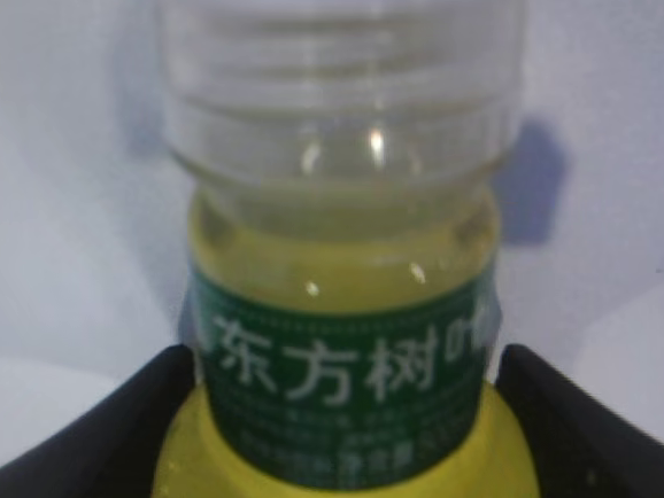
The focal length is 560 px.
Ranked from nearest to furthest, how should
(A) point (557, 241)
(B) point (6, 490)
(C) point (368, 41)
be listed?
1. (B) point (6, 490)
2. (C) point (368, 41)
3. (A) point (557, 241)

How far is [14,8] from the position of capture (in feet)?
0.282

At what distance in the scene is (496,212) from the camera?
10.9cm

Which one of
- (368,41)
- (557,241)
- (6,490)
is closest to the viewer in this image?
(6,490)

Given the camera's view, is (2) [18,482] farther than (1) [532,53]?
No

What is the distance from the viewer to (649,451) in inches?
3.13

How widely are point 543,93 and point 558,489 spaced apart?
0.215 feet

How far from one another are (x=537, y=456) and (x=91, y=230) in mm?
89

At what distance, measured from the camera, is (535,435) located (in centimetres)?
9.9

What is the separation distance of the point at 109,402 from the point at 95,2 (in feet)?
0.206

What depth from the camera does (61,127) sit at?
3.77 inches

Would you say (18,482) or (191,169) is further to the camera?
(191,169)

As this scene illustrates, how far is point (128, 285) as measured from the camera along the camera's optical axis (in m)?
0.113

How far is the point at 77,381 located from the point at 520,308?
9.7cm

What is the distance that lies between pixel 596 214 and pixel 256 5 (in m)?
0.074

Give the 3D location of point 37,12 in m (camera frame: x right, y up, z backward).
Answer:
(-0.045, 0.036, -0.086)

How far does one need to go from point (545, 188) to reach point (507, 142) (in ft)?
0.042

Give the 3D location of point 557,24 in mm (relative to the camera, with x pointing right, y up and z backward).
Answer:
(37, 37, -92)

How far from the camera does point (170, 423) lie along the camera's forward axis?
0.101 metres

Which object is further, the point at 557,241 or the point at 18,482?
the point at 557,241

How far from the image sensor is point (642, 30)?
0.093 meters

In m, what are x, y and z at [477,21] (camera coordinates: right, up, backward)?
(0.023, 0.037, -0.091)

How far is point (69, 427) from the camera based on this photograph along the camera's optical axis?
86mm
